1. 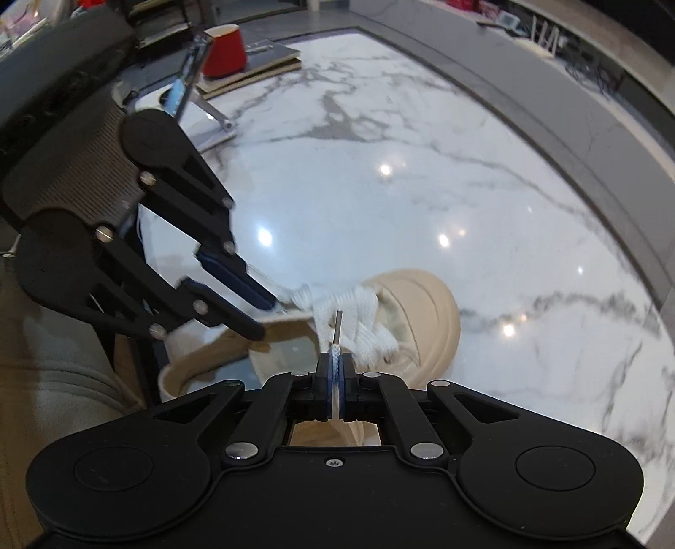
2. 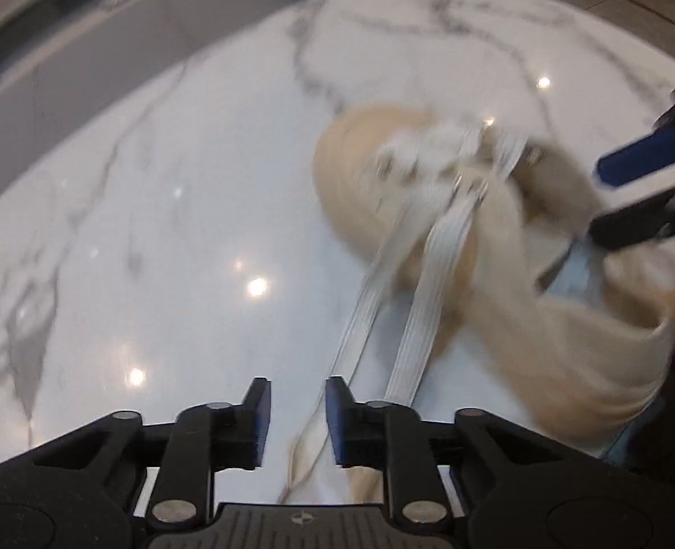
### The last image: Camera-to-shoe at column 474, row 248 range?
0.171 m

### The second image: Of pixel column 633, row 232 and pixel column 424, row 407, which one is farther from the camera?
pixel column 424, row 407

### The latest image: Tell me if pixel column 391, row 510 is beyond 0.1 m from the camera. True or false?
false

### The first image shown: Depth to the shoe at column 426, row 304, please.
0.228 m

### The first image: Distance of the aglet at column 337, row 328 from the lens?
0.190 m

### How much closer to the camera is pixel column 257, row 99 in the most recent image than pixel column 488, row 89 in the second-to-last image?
0.854 m

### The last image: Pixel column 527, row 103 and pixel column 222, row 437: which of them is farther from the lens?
pixel column 527, row 103

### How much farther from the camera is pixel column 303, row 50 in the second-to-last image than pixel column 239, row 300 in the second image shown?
0.305 m

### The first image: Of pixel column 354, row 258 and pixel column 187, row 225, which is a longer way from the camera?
pixel column 354, row 258

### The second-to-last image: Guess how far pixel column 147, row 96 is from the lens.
0.522 m

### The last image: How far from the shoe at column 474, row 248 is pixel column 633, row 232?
0.072 m

